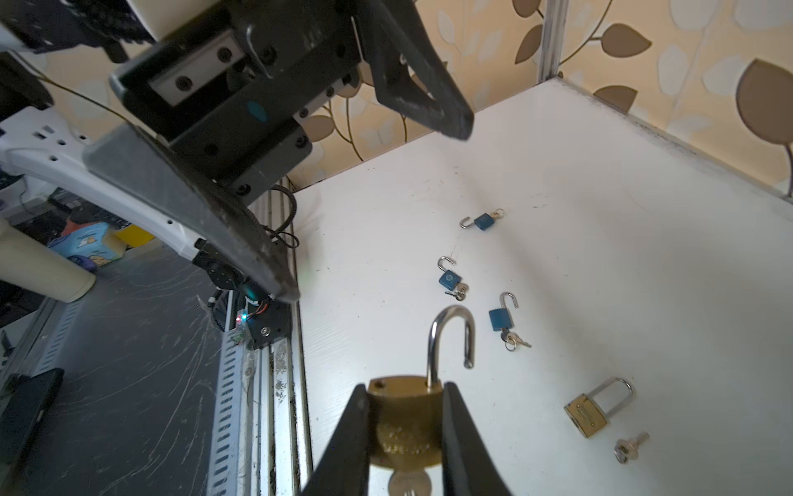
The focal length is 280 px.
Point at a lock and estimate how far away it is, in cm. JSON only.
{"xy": [485, 219], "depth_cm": 47.4}
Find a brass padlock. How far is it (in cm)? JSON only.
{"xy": [585, 412], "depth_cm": 29.1}
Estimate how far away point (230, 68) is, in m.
0.126
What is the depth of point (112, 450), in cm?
38.7
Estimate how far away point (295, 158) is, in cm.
16.3
